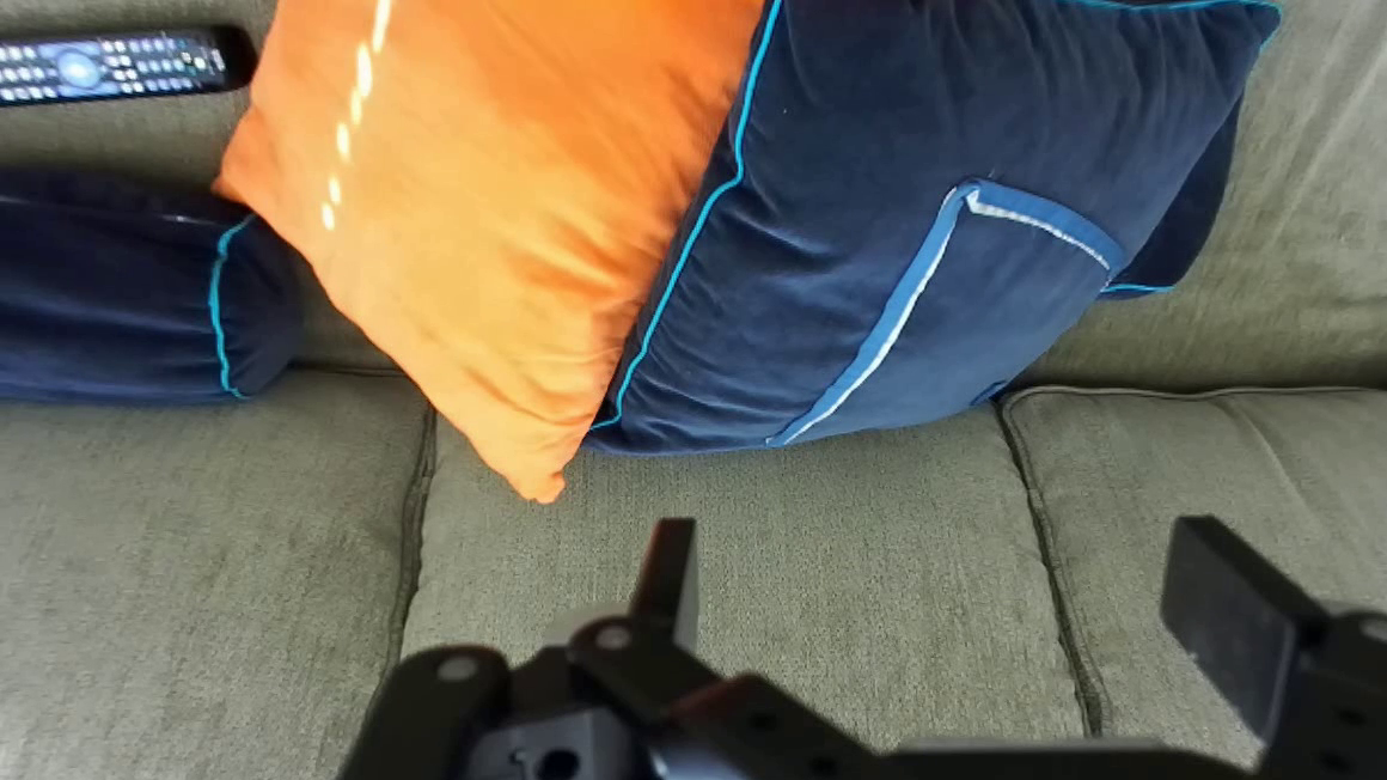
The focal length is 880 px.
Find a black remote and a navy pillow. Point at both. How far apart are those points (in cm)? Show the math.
Black remote: at (140, 64), depth: about 67.3 cm
Navy pillow: at (151, 303), depth: about 66.9 cm
Gap across the image: about 18.5 cm
Depth gap = 67.3 - 66.9 = 0.4 cm
Total distance = sqrt(gap across the image^2 + depth gap^2) = sqrt(18.5^2 + 0.4^2) = 18.5 cm
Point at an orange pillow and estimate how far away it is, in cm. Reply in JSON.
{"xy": [470, 151], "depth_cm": 56.5}
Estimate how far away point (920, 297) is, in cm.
53.8
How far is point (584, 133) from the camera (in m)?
0.550
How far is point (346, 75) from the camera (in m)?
0.581
